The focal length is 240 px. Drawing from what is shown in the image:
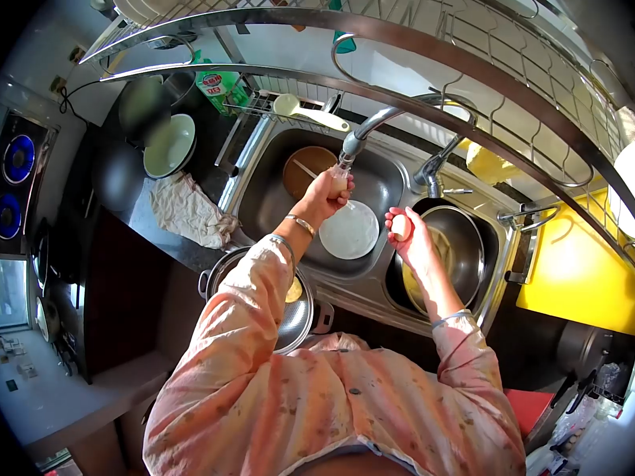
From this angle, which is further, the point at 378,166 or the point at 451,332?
the point at 378,166

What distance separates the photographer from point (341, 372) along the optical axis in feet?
1.018

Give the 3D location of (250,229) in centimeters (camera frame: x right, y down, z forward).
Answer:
(-21.4, -2.6, 75.3)

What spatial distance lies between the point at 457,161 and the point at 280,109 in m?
0.482

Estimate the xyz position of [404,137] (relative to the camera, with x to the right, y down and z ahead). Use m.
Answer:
(0.229, -0.273, 0.583)

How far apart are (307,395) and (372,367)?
0.416 feet

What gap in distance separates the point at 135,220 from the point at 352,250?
2.519 feet

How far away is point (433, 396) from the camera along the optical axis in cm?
24.2

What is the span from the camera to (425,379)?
29.0cm

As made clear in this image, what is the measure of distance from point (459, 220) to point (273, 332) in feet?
1.891

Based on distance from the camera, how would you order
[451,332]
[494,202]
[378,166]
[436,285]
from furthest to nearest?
[378,166]
[494,202]
[436,285]
[451,332]

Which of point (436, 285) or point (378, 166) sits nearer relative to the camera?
point (436, 285)

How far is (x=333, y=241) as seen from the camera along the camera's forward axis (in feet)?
2.415

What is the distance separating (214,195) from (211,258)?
176 mm

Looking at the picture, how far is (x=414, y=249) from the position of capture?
0.434 m

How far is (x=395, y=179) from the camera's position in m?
0.696

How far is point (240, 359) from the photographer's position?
0.786 feet

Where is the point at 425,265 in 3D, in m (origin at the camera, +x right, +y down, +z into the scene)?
(0.196, 0.050, 0.408)

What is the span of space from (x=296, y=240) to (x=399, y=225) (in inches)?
8.32

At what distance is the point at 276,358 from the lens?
1.101ft

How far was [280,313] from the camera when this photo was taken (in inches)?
13.58

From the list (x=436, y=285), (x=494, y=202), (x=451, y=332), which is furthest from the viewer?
(x=494, y=202)
